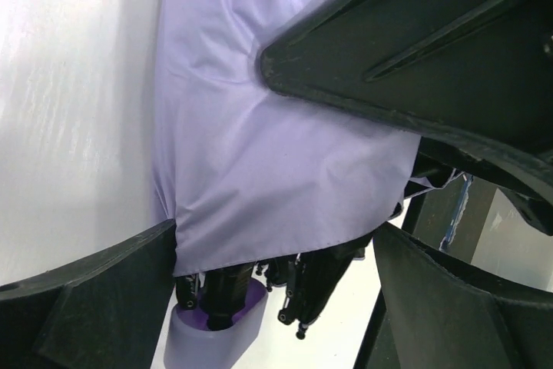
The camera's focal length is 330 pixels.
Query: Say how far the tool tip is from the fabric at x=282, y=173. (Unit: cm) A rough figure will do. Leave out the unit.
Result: 5
